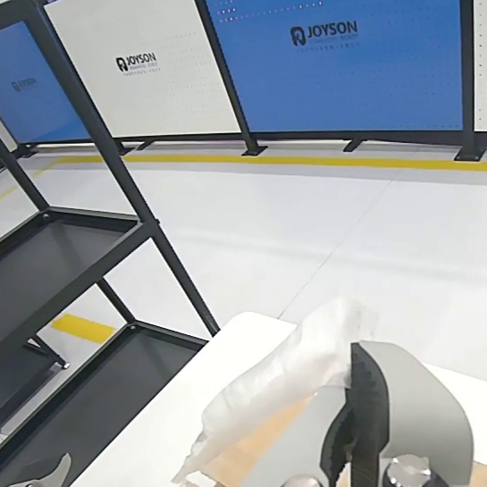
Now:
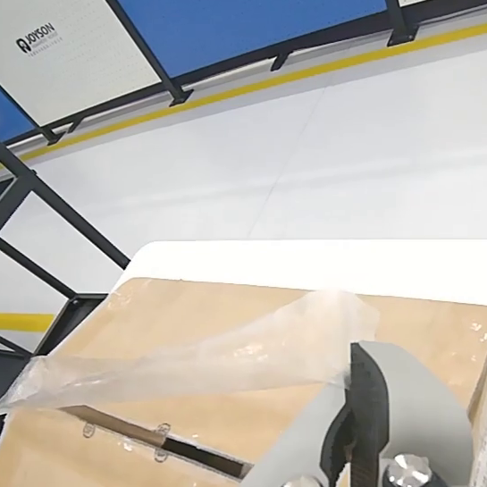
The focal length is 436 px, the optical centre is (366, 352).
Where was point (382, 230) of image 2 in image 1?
[423, 328]
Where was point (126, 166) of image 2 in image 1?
[187, 198]
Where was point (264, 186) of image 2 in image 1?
[317, 255]
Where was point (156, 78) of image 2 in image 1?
[237, 128]
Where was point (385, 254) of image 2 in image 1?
[479, 398]
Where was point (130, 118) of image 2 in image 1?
[200, 154]
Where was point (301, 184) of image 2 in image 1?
[353, 263]
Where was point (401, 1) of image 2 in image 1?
[476, 126]
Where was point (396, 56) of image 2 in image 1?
[460, 171]
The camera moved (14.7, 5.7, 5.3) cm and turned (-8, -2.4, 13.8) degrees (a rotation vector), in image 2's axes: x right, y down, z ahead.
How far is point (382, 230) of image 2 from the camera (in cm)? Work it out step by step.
Same point in image 1: (423, 328)
Lens distortion: small
Corrected for the turn = (423, 328) rotated by (8, 2.4, -13.8) degrees = (428, 251)
Disparity in x = 428 − 382 = 46 px
Pixels from centre = 428 − 366 = 62 px
Depth = (focal length × move right − pixels from centre × move ahead) / disparity = (436 × 14.7 − 62 × 5.3) / 46 = (6409.2 − 328.6) / 46 = 6080.6 / 46 = 132.2 cm
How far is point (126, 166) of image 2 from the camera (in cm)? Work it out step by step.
Same point in image 1: (187, 198)
Lens distortion: too large to triangulate
Depth by eye ≈ 217.1 cm
